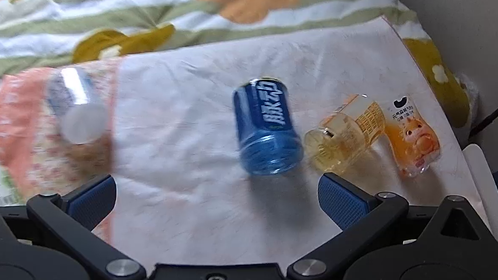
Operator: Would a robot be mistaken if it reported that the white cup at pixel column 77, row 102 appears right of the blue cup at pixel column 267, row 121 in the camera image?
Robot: Yes
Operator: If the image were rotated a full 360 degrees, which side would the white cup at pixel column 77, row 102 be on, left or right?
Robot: Left
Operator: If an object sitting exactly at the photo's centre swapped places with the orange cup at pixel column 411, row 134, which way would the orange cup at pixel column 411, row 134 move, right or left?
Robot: Left
